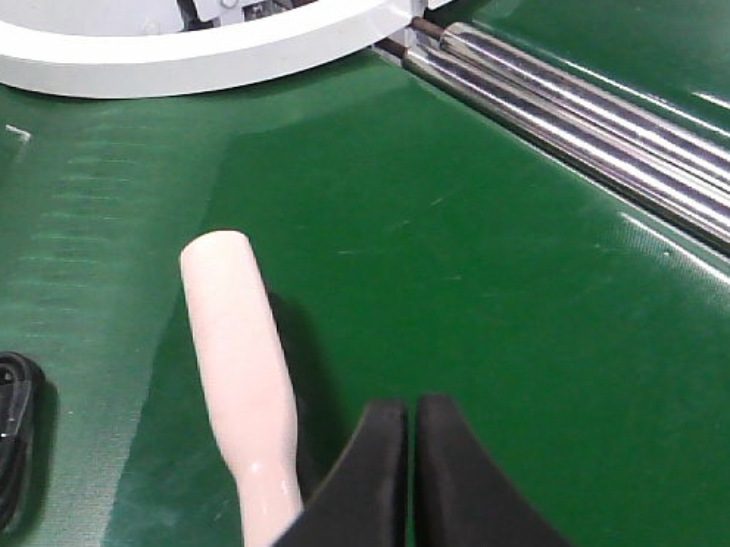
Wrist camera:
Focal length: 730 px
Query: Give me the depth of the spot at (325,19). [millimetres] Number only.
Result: 580
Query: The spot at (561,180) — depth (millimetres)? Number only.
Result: 474
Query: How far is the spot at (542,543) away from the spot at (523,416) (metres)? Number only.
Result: 0.291
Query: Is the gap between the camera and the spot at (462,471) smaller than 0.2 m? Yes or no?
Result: Yes
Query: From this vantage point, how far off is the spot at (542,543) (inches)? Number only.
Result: 3.0
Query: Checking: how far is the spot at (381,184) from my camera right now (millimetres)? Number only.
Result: 494
